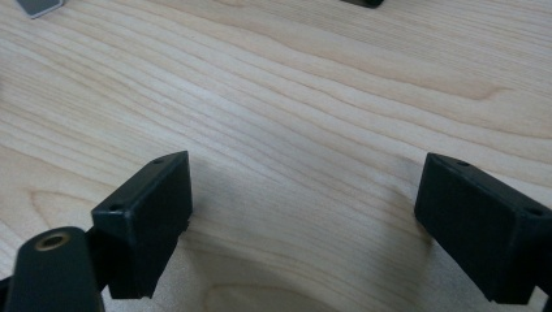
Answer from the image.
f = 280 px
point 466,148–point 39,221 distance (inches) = 6.4
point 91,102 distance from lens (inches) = 4.9
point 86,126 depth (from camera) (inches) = 4.6
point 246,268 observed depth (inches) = 3.6
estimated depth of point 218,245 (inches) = 3.8
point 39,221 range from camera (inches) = 3.9
